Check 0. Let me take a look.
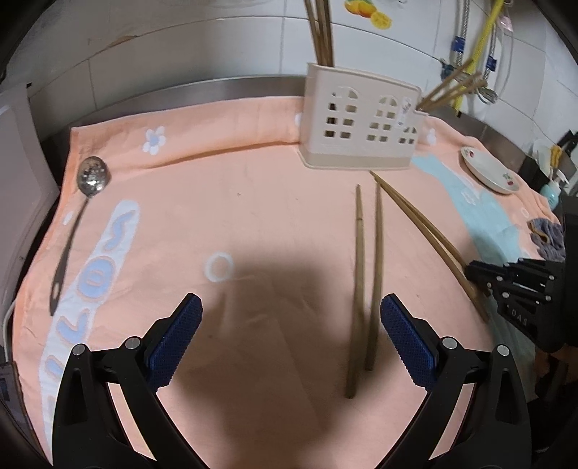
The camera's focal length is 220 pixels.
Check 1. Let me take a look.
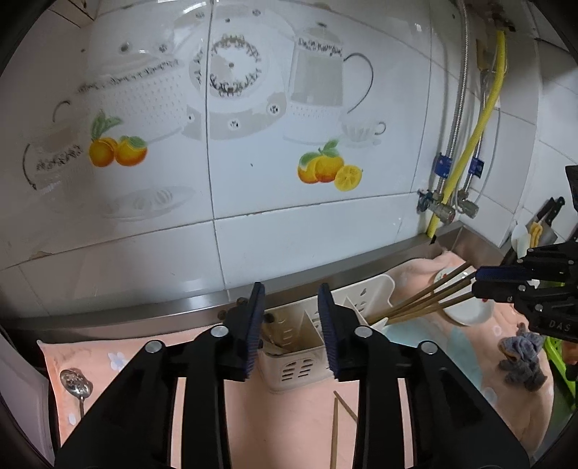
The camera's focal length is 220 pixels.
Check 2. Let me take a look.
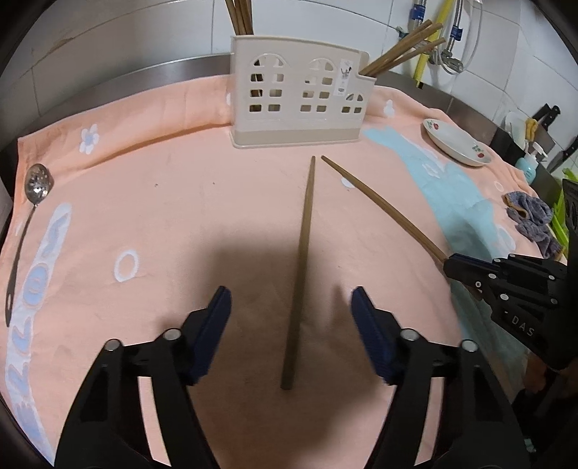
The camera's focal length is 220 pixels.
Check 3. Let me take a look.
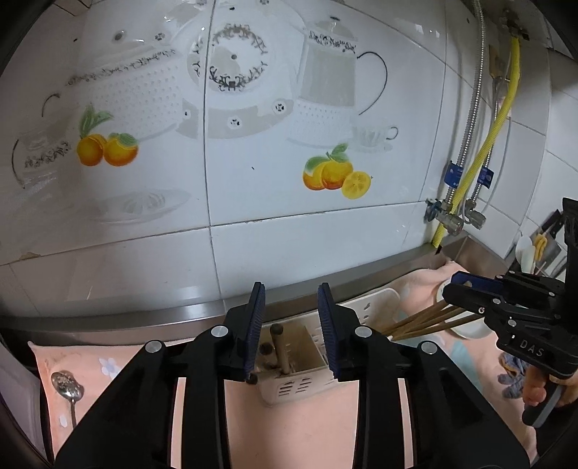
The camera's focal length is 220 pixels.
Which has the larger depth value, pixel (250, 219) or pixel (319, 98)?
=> pixel (250, 219)
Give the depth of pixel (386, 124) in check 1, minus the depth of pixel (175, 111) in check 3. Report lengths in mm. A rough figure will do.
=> 116
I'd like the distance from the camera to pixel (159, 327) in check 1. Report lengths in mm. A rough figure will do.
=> 243
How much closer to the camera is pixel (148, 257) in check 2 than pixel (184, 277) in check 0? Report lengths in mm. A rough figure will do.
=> 23
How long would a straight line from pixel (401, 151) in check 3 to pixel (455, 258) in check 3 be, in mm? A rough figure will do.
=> 453
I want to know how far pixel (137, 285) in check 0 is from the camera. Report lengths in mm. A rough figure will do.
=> 159
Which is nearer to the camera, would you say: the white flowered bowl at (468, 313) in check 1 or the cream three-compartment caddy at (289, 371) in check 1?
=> cream three-compartment caddy
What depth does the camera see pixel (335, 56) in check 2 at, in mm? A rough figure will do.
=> 191
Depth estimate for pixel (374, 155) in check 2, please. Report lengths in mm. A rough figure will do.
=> 290
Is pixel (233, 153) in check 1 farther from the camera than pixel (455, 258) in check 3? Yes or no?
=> no
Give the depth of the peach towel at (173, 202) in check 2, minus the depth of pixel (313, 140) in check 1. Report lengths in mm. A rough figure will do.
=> -47
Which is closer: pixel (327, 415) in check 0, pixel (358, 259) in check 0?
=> pixel (327, 415) in check 0
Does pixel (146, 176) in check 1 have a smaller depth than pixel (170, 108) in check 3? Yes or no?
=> no
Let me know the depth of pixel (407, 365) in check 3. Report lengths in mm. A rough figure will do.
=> 61
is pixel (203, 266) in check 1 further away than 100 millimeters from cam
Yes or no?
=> yes
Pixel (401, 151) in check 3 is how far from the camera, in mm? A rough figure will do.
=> 262
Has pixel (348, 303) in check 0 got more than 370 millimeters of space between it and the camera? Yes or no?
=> no
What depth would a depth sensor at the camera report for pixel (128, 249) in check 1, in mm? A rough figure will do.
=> 205
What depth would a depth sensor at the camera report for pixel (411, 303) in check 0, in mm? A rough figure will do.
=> 166
